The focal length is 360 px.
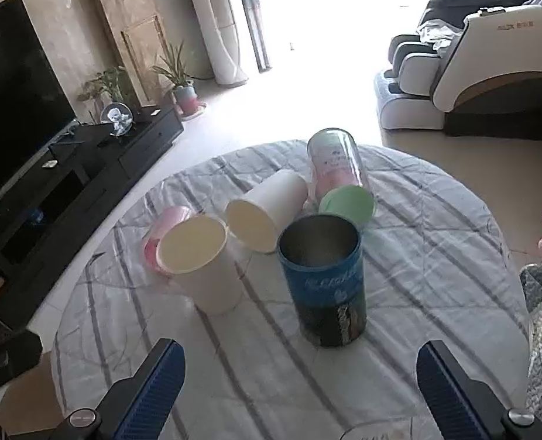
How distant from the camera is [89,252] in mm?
1641

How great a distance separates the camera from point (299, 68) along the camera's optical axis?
9.009 ft

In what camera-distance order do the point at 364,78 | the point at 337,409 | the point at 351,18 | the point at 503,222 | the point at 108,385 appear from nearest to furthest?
1. the point at 337,409
2. the point at 108,385
3. the point at 503,222
4. the point at 364,78
5. the point at 351,18

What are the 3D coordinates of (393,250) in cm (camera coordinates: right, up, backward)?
(13.5, -3.3, -38.3)

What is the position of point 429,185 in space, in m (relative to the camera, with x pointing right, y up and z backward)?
(0.208, 0.049, -0.443)

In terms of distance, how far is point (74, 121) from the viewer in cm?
172.5

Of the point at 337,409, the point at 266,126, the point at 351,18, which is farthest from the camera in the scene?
the point at 351,18

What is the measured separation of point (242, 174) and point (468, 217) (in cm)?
32.6

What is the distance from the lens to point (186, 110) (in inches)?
96.81

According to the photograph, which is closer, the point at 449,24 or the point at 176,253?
the point at 176,253

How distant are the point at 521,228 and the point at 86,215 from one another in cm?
200.3

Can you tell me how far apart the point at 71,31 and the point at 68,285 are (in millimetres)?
1457

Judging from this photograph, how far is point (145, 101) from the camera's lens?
7.476ft

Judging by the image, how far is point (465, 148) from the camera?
1629 mm

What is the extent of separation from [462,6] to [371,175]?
1.857 meters

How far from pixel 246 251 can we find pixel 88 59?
2.093m

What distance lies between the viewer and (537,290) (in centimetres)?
70.4

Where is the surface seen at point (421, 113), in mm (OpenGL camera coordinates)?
(765, 564, -1699)

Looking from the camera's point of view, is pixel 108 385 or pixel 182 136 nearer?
pixel 108 385

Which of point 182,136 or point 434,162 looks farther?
point 182,136

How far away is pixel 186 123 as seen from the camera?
95.02 inches

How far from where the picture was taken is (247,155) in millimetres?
581

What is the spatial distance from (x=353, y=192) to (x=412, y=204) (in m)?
0.093
